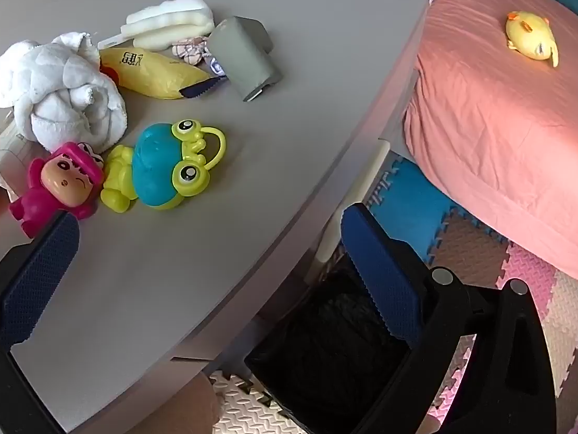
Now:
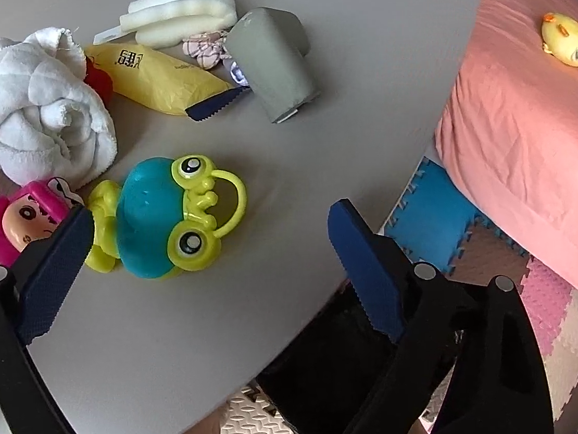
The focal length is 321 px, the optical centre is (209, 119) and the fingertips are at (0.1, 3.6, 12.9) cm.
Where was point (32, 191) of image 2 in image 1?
[67, 150]
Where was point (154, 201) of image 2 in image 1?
[161, 148]
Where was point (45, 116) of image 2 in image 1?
[74, 97]
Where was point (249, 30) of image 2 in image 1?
[224, 33]
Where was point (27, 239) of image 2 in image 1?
[64, 183]
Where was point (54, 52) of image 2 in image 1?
[76, 51]
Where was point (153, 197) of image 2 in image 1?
[160, 146]
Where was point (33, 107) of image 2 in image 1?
[64, 90]
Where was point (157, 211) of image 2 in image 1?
[164, 155]
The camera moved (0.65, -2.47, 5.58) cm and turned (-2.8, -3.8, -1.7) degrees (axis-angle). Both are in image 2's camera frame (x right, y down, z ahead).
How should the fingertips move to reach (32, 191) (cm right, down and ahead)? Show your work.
Match in image 1: (67, 150)
Lens distortion: too large to triangulate
Estimated depth ≈ 12.1 cm
Right of the camera ≈ -7.6 cm
Down from the camera ≈ 3.1 cm
Offset = (right, down, depth) - fingertips = (-7.6, 3.1, 12.1) - (0.1, 3.6, 12.9) = (-7.7, -0.5, -0.8) cm
Between the fingers? no
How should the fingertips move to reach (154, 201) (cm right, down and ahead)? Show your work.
Match in image 1: (161, 148)
Lens distortion: small
Without the rotation = (161, 148) rotated by (2.8, 3.8, 1.7) degrees = (182, 131)
Shift in y = 131 - 201 = -70 px
Pixels from centre = 131 - 119 = 12 px
Depth = (focal length × move down - pixels from centre × move ahead) / shift = (321 × (-2.47) - 12 × 5.58) / (-70) = (-792.87 - 66.96) / (-70) = -859.83 / (-70) = 12.3 cm
Right of the camera = (x - centre x) × depth / focal length = (154 - 209) × 12.3 / 321 = -2.1 cm
Down from the camera = (y - centre y) × depth / focal length = (201 - 119) × 12.3 / 321 = 3.1 cm
Offset = (right, down, depth) - fingertips = (-2.1, 3.1, 12.3) - (0.1, 3.6, 12.9) = (-2.2, -0.5, -0.6) cm
Between the fingers? maybe
